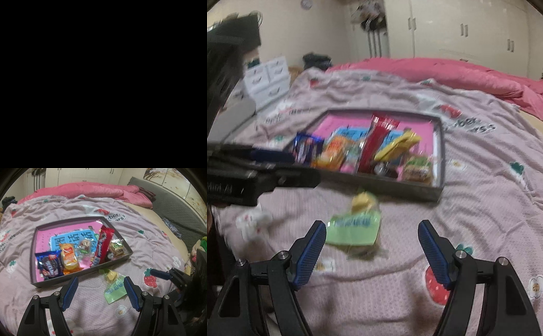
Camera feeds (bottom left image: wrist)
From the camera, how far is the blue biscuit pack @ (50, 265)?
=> 14.9 cm
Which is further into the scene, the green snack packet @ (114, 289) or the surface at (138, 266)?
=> the surface at (138, 266)
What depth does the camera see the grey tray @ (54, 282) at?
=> 15.6 cm
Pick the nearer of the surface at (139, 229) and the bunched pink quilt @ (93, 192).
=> the surface at (139, 229)
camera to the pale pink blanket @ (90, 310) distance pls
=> 15.1 cm
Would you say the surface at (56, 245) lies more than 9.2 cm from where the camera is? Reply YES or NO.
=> YES
